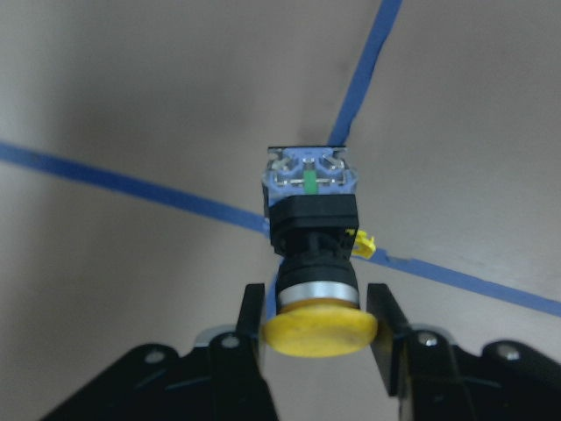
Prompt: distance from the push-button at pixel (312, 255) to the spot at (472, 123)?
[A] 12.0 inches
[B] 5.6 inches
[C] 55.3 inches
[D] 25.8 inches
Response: [B]

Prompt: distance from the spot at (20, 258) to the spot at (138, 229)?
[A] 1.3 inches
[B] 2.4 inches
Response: [B]

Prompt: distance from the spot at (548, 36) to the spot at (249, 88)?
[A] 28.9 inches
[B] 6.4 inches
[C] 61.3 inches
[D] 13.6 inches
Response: [B]

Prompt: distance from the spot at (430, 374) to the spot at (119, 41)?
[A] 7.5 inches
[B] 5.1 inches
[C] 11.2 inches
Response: [A]

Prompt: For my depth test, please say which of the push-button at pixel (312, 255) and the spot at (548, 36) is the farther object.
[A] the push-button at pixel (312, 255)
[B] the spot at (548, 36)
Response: [B]

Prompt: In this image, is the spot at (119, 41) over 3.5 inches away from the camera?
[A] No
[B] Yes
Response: [B]

